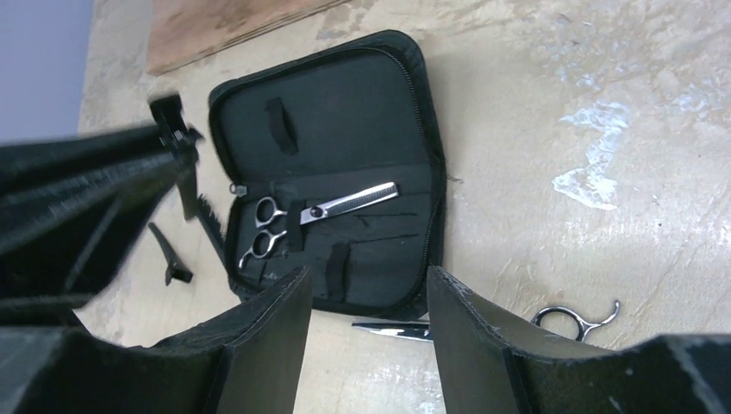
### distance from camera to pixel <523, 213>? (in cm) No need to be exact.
22 centimetres

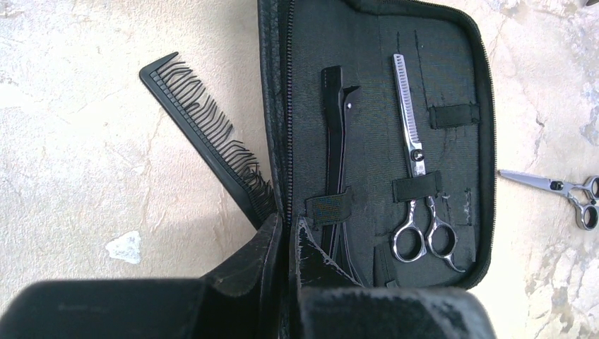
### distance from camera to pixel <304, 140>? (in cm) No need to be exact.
16 centimetres

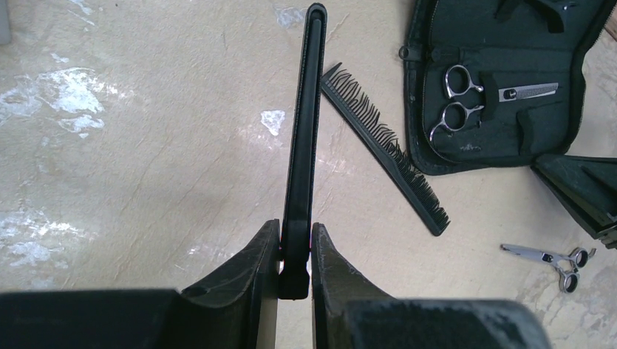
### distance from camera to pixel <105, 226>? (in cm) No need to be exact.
18 centimetres

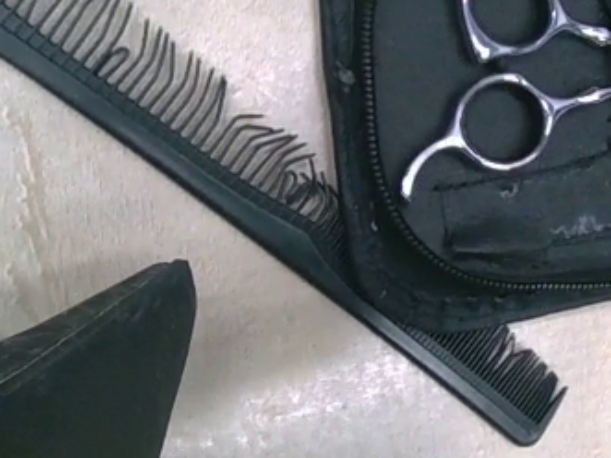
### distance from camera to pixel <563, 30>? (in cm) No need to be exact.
19 centimetres

